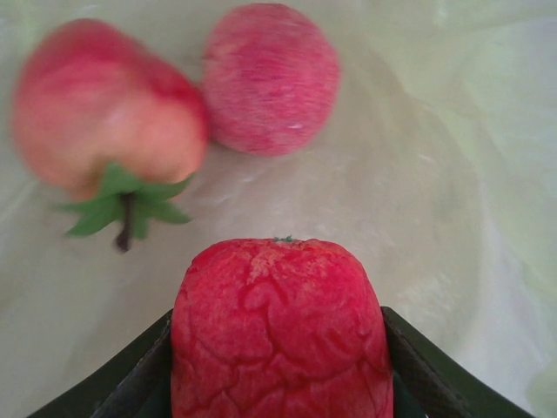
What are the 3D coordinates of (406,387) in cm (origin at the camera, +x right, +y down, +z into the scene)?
(2.9, 3.9, 7.3)

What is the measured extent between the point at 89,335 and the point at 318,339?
9.8 centimetres

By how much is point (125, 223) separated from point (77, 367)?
5.4 cm

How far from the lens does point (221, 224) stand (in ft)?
0.491

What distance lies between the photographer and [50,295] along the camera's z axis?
123mm

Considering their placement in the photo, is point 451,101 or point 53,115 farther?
point 451,101

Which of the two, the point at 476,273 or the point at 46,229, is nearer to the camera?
the point at 46,229

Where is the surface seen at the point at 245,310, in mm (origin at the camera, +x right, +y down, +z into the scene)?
(-6, 22, 71)

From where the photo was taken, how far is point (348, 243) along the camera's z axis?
169 mm

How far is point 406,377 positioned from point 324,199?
0.105 m

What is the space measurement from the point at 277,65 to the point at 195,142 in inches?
1.50

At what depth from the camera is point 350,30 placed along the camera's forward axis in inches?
7.86

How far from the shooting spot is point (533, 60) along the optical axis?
0.838ft

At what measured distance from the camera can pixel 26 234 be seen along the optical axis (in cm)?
12.4

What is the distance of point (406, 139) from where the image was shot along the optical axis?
196 mm

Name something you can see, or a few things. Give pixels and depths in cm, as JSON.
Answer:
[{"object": "red strawberry", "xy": [278, 332], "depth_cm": 6.8}, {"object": "pink peach", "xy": [110, 110], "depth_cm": 9.7}, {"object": "round red fruit", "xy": [270, 79], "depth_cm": 11.2}]

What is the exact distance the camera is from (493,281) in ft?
0.641

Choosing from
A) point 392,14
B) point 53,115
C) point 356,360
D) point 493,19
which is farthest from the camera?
point 493,19
